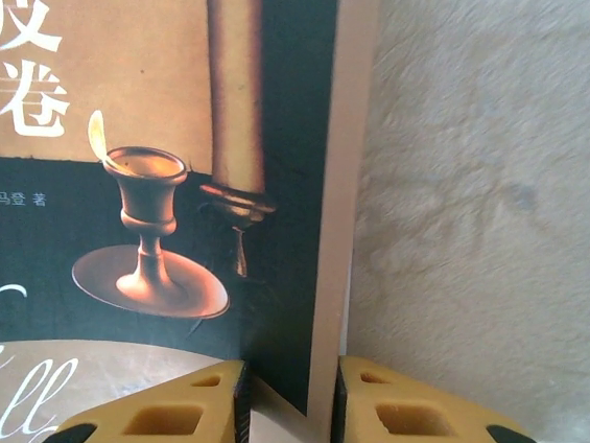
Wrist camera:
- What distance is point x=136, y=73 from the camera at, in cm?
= 8
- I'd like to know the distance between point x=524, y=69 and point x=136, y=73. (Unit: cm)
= 7
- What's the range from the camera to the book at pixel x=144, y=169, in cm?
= 8
